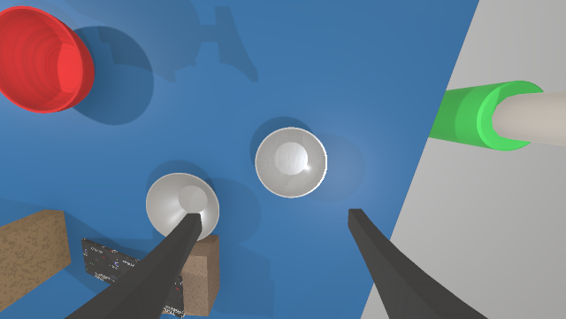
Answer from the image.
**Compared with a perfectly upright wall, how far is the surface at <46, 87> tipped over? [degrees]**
48

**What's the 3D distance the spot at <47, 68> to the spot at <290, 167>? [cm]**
36.2

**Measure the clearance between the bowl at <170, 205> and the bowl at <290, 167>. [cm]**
6.4

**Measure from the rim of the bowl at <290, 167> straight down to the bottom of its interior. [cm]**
3.2

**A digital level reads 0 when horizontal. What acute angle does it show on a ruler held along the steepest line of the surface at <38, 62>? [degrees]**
39

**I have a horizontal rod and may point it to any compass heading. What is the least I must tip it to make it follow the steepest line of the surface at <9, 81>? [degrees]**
73

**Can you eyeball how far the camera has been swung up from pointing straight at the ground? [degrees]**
12

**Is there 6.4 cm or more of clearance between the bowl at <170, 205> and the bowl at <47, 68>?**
Yes.

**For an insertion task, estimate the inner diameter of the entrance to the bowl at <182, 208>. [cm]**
10.0

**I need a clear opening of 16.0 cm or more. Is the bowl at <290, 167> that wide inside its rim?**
No.

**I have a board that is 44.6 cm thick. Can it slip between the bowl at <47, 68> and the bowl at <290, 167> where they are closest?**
No.

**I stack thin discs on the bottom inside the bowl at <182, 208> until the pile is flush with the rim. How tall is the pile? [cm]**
3.4

